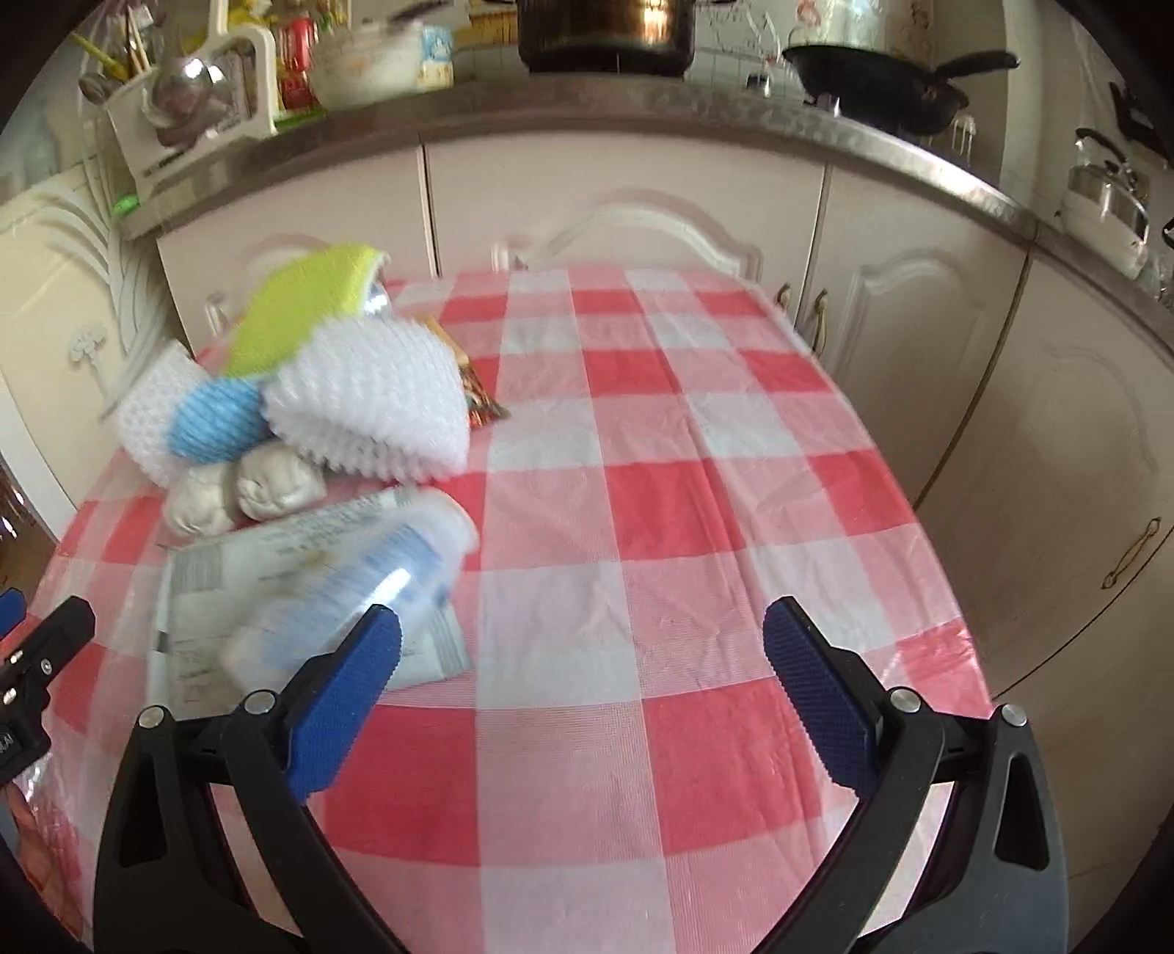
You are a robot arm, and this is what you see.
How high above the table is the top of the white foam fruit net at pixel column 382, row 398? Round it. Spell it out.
Eight centimetres.

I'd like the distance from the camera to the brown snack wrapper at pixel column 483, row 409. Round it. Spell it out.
Twenty-four centimetres.

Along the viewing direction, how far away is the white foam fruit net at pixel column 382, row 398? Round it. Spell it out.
Sixteen centimetres.

